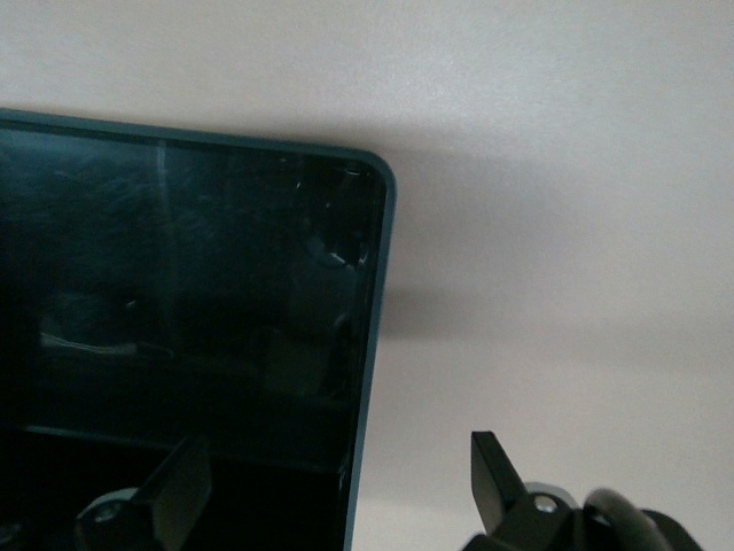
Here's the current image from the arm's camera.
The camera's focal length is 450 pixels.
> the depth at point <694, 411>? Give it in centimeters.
29.2 cm
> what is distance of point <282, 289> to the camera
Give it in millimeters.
281 mm
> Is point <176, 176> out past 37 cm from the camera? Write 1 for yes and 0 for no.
0
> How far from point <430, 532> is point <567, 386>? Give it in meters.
0.158 m
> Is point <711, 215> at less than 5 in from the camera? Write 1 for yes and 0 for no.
0
